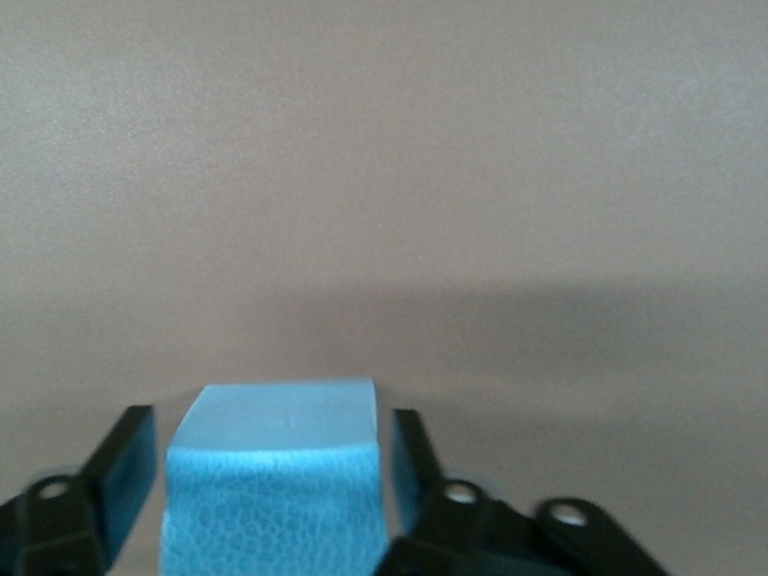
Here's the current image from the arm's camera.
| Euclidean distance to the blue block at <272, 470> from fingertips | 3.1 centimetres |
